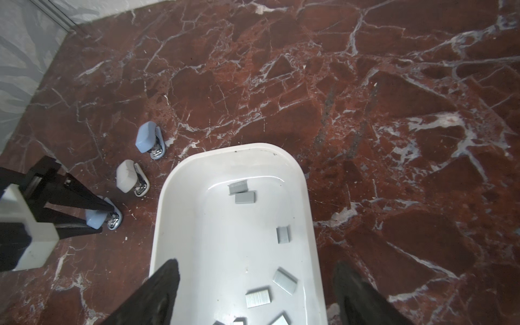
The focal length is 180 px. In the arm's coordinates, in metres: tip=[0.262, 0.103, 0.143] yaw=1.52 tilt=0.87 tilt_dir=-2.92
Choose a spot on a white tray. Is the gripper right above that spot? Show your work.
White tray: at (217, 235)
Spot straight below the gripper: (287, 251)
Gap right in the picture ≈ -0.090 m
Gap up in the picture ≈ 0.017 m
Picture right, in the arm's axes = (cos(yaw), sin(yaw)) = (cos(1.52), sin(1.52)) = (0.051, 0.999)
Picture up, in the arm's axes = (-sin(yaw), cos(yaw)) = (-0.999, 0.051)
Move = gap right · picture right + gap up · picture up = -0.090 · (0.051, 0.999) + 0.017 · (-0.999, 0.051) = (-0.022, -0.089) m
Goal = tip + move = (0.262, 0.103) + (-0.022, -0.089) = (0.240, 0.014) m
Distance to move = √((-0.022)² + (-0.089)²) = 0.092 m
Lined up (within 0.02 m)? 0.092 ≥ 0.02, so no
